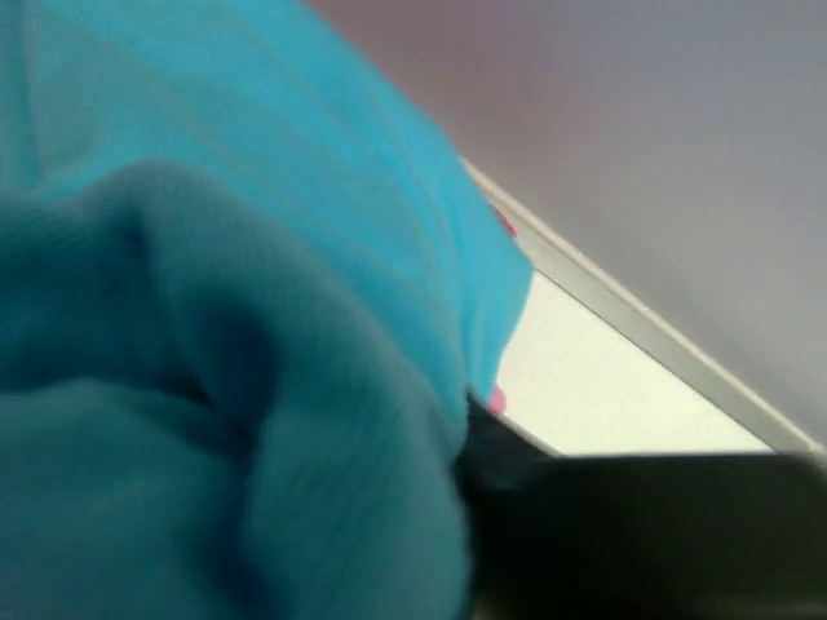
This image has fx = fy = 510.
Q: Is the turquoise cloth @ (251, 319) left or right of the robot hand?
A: left
